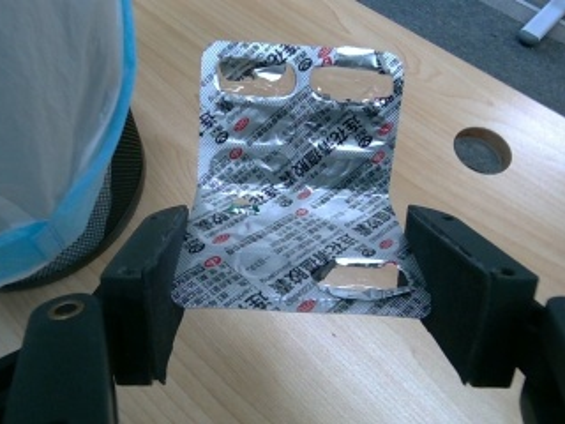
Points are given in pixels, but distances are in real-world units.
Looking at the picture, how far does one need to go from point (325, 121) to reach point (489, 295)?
5.7cm

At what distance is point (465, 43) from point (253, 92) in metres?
1.449

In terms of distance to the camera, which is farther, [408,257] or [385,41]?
[385,41]

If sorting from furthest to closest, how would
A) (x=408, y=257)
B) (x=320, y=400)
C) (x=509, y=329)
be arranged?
1. (x=320, y=400)
2. (x=408, y=257)
3. (x=509, y=329)

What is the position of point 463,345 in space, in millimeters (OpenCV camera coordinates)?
(34, 25, 75)

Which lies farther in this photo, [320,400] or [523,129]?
[523,129]

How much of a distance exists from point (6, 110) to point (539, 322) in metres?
0.146

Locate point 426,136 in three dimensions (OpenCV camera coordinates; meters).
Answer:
(0.126, -0.066, 0.343)

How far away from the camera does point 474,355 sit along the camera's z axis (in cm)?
7.2

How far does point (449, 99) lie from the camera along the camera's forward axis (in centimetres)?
36.4

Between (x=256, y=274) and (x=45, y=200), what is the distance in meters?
0.105

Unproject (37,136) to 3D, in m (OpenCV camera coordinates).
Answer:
(-0.085, -0.026, 0.128)

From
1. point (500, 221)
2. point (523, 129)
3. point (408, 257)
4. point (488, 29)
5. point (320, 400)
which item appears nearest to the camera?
point (408, 257)

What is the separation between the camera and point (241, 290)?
0.276 feet

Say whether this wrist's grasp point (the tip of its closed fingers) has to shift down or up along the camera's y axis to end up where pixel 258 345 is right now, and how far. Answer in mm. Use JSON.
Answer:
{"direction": "down", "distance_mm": 84}

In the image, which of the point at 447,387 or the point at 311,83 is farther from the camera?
the point at 447,387

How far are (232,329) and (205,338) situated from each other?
0.019 meters

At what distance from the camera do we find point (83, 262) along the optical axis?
0.895 feet

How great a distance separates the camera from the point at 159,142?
1.068ft

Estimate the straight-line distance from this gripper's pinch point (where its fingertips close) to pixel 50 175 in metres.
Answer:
0.097

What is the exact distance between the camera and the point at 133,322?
0.066 metres

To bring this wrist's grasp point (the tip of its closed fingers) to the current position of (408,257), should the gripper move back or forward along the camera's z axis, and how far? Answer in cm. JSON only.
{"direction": "back", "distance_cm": 1.9}

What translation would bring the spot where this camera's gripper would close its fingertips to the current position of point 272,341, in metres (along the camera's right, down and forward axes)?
(-0.010, 0.082, 0.148)

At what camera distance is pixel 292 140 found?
104 millimetres

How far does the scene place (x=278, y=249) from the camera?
0.301ft

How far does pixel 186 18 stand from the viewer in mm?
395

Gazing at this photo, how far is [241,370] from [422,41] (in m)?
0.356
